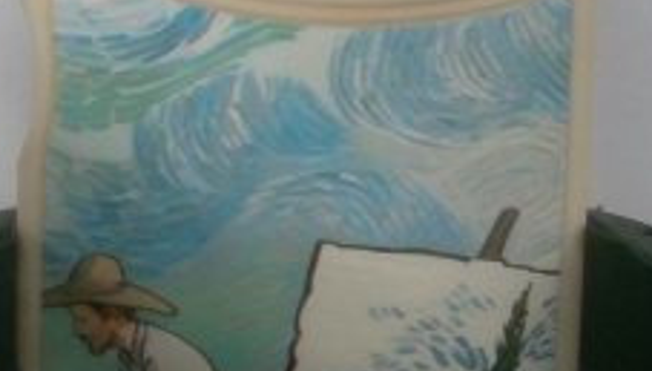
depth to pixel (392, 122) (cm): 8
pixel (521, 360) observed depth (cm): 8
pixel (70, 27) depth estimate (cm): 7
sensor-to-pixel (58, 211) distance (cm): 7
